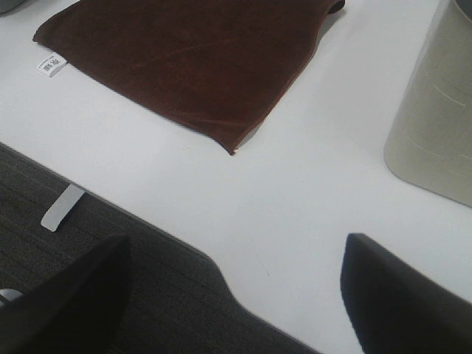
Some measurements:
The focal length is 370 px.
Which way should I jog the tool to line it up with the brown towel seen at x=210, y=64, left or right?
left
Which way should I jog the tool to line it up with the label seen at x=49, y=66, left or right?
left
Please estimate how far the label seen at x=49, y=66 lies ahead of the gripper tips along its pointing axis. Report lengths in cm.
37.7 cm
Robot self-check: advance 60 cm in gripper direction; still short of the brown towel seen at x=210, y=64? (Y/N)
N
